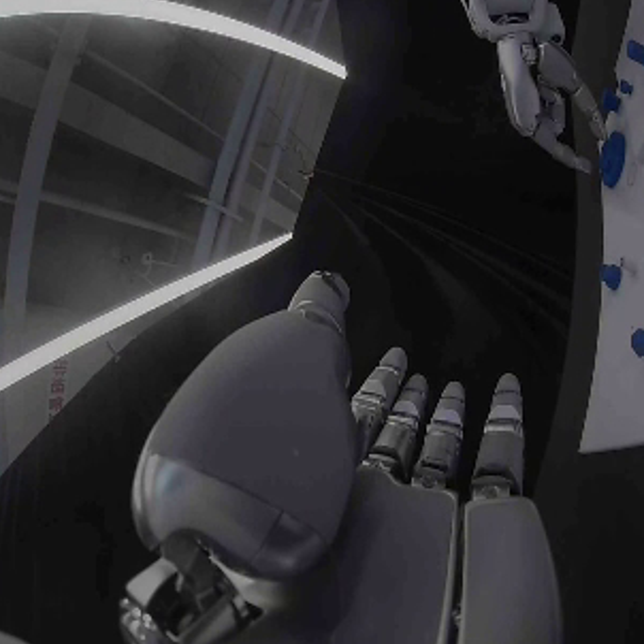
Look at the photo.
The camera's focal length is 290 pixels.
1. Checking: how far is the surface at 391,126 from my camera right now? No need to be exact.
1371 mm
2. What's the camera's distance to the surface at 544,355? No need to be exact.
790 mm
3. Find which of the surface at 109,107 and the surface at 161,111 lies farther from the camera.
The surface at 161,111
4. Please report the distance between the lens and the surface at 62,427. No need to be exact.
641 mm
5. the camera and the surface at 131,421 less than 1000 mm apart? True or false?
True
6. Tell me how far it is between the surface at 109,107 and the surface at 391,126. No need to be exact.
1968 mm
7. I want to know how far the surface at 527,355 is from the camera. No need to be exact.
817 mm
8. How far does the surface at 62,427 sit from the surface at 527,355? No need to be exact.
1448 mm
